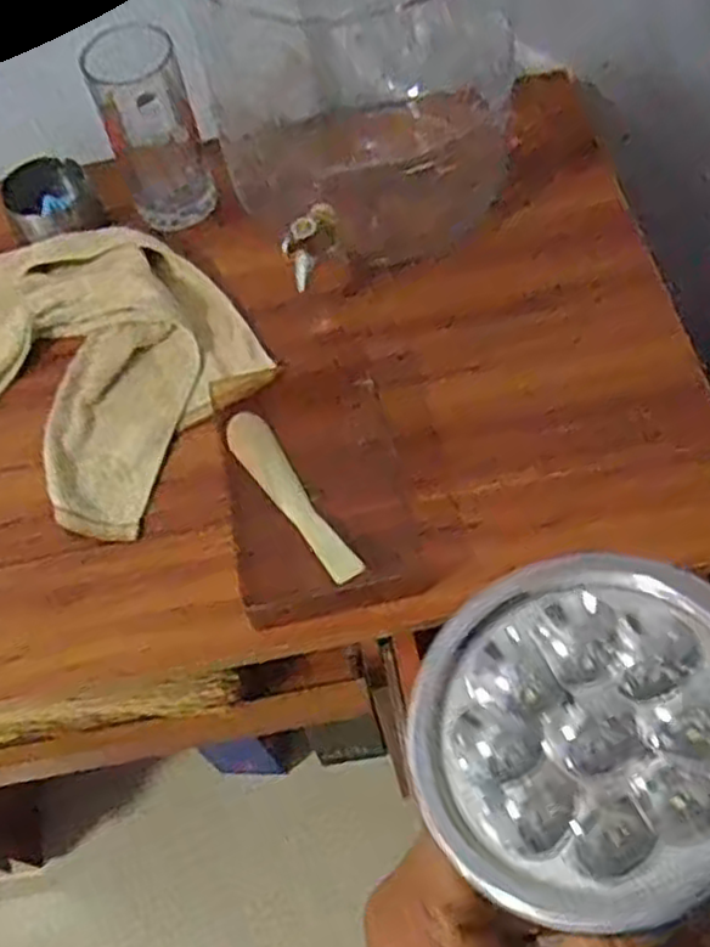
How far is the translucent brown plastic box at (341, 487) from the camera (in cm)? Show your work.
Endpoints: (284, 371), (338, 614)
Actual span ≈ 19.6 cm
Span in pixels = √((338 - 284)² + (614 - 371)²) = 249 px
Focal length ≈ 860 px
Distance = focal length × actual span / span in pixels = 860 × 19.6 / 249 = 67.7 cm
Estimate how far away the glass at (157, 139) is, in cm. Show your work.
Endpoints: (115, 25), (183, 230)
Actual span ≈ 18.7 cm
Span in pixels = √((183 - 115)² + (230 - 25)²) = 216 px
Distance = focal length × actual span / span in pixels = 860 × 18.7 / 216 = 74.5 cm
